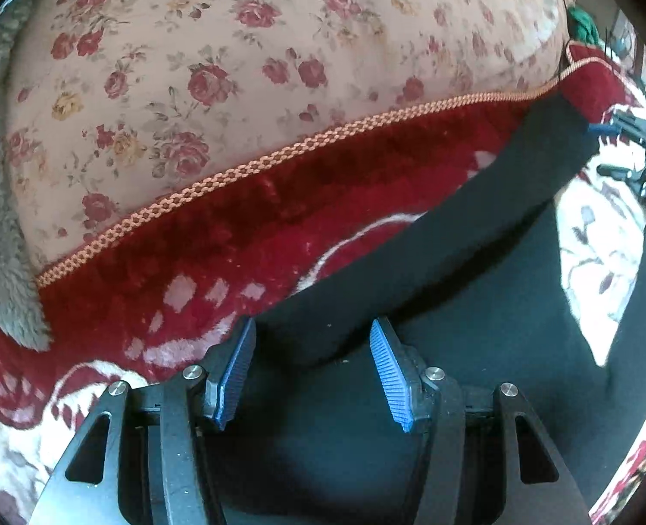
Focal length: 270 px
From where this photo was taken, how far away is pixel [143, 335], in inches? 5.7
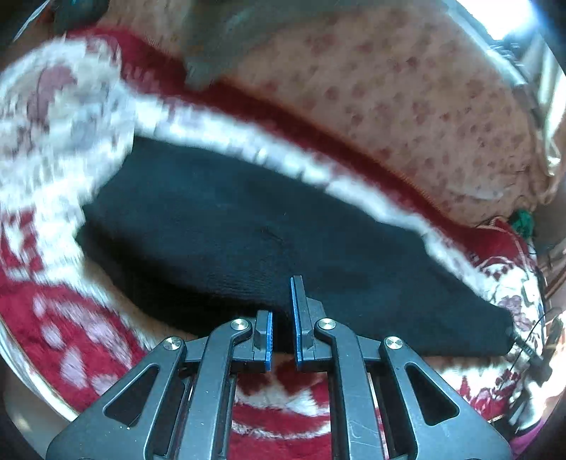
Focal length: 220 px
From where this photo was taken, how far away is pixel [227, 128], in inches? 11.0
